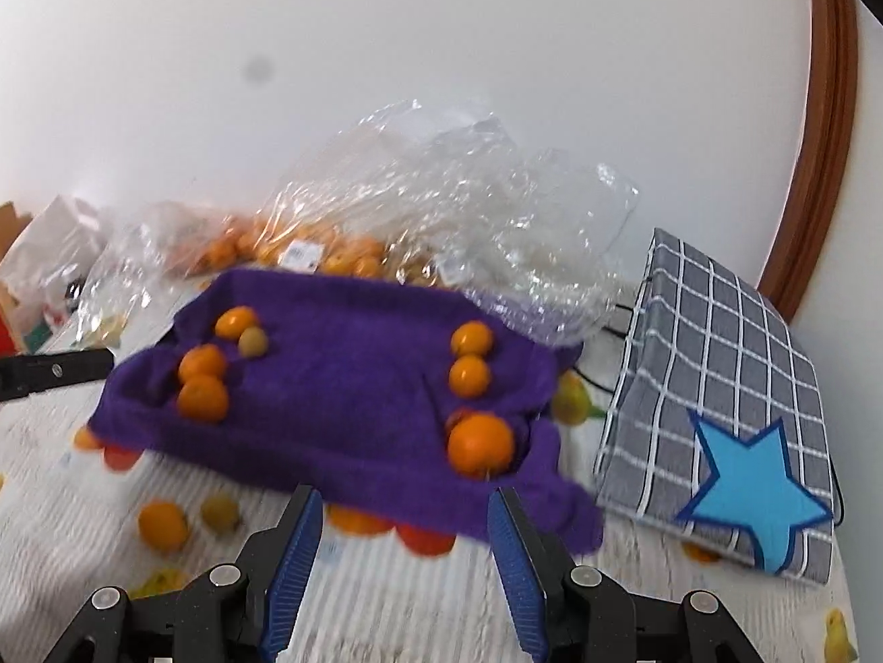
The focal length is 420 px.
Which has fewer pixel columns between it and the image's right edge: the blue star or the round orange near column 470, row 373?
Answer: The blue star.
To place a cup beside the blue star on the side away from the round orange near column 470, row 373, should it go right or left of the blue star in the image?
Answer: Right.
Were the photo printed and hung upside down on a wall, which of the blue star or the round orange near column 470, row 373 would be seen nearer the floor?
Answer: The round orange.
